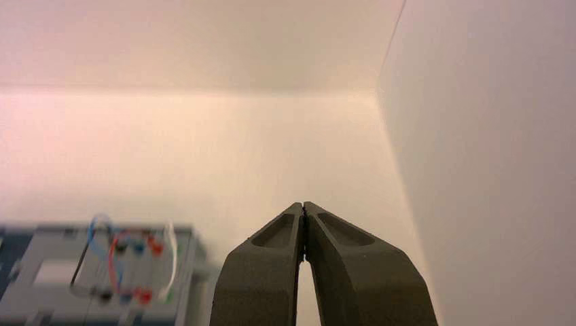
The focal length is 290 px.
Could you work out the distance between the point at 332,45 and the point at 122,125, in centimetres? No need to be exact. Roughly 40 centimetres in a straight line.
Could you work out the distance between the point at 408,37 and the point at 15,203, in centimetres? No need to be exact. Roughly 65 centimetres in a straight line.
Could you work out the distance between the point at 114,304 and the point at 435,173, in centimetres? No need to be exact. Roughly 44 centimetres in a straight line.
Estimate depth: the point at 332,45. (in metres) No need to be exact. Roughly 0.50 metres from the viewpoint.
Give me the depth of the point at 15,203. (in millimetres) That's 424 millimetres.
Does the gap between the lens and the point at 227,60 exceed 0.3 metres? Yep.
